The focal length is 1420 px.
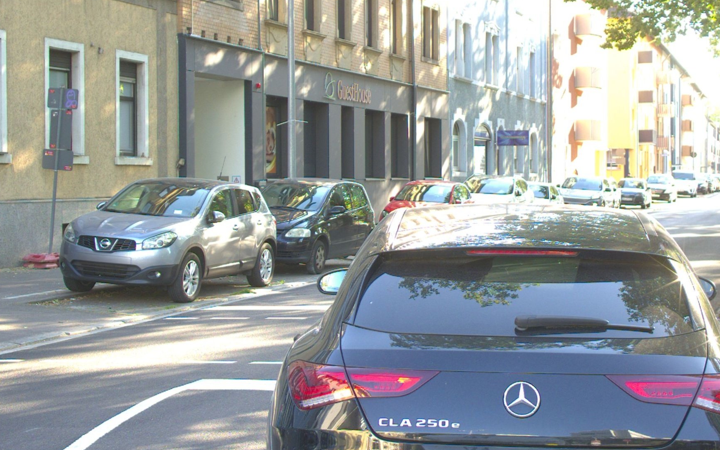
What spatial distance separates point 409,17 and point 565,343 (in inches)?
1575

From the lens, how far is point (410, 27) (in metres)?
43.8

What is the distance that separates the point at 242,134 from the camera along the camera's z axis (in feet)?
106

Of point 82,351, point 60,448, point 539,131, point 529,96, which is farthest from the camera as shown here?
point 529,96

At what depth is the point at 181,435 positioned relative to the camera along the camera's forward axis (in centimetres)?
860

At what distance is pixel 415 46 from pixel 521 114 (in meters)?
15.6

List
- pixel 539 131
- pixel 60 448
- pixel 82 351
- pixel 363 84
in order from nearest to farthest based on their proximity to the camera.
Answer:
pixel 60 448 → pixel 82 351 → pixel 363 84 → pixel 539 131

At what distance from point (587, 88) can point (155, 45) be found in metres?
49.7

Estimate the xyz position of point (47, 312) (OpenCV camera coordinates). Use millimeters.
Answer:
(-3743, 1043, 16963)

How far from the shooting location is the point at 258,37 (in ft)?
104

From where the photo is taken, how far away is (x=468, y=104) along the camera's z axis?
50.2 m

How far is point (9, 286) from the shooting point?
65.3 feet

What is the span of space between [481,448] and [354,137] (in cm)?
3518

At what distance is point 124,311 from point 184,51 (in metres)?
12.1

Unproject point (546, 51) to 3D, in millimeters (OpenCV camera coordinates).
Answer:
(8487, -7799, 64338)

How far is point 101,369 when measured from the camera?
40.2 ft

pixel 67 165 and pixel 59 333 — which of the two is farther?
pixel 67 165

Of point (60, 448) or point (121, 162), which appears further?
point (121, 162)

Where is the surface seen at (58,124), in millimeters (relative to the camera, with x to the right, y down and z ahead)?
(-5117, -1696, 23977)

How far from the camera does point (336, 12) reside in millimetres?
37076

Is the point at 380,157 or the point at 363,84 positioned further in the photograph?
the point at 380,157

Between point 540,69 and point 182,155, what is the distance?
36.6 metres

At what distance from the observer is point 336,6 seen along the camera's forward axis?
37050 millimetres
